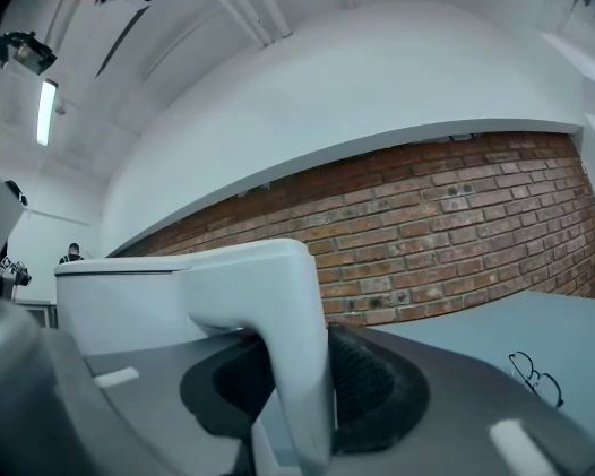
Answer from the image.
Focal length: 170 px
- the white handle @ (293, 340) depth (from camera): 7.2cm
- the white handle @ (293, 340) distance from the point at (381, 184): 68.2cm
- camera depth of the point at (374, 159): 63.2cm
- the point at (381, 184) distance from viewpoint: 60.9cm
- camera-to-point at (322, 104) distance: 62.8cm
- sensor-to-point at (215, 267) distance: 8.0cm
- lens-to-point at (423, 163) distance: 55.0cm
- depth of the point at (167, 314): 7.5cm
